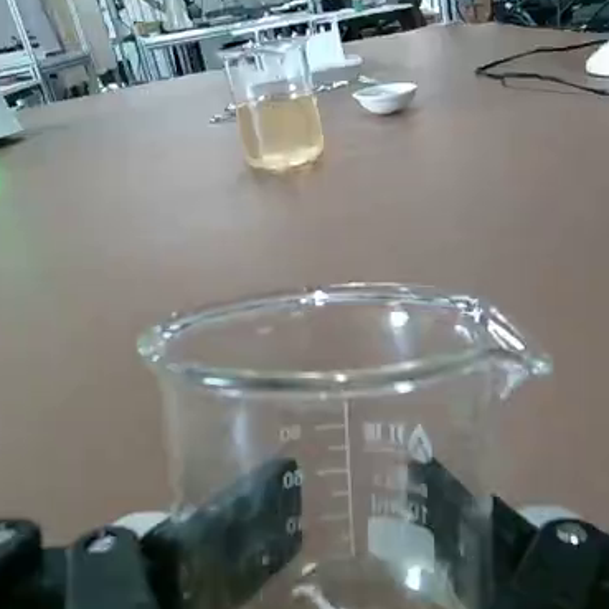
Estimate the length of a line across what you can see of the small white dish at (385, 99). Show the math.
Actual size ≈ 5.7 cm
Edges: (359, 102), (413, 96)
Size in pixels = √((413 - 359)² + (102 - 96)²) = 54 px
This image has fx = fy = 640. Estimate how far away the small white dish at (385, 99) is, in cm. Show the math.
Depth = focal length · actual size / size in pixels = 640 · 5.7 / 54 = 67.6 cm
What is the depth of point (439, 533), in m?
0.117
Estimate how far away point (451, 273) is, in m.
0.305
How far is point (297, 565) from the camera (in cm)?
11.4
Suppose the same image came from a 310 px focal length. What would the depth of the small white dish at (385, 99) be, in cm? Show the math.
Depth = focal length · actual size / size in pixels = 310 · 5.7 / 54 = 32.7 cm
